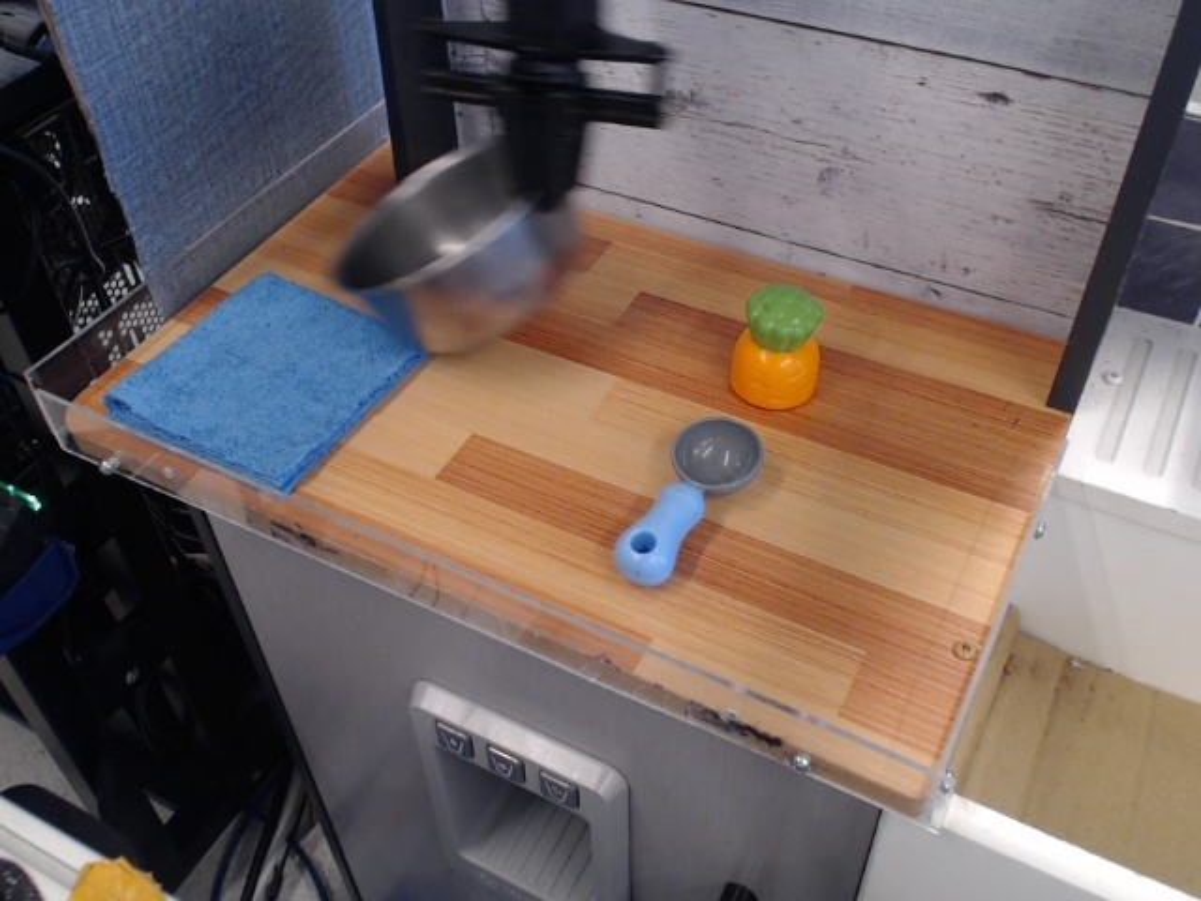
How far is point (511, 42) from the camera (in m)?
0.448
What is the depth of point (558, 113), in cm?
45.3
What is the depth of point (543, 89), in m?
0.460
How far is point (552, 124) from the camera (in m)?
0.456
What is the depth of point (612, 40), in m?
0.455
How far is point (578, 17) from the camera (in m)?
0.443
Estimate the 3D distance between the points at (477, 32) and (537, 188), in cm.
6.8
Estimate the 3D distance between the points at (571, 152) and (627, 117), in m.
0.027
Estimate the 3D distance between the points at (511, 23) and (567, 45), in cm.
2.4
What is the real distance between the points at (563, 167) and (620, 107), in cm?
3.3
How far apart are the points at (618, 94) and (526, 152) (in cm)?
4.6
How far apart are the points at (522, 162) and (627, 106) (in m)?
0.051
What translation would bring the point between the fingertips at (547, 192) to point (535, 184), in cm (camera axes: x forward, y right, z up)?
0.1, -0.5, 0.3
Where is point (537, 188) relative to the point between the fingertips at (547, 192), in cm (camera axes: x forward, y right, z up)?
0.4, -0.4, 0.2
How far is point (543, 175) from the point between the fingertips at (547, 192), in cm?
1.1
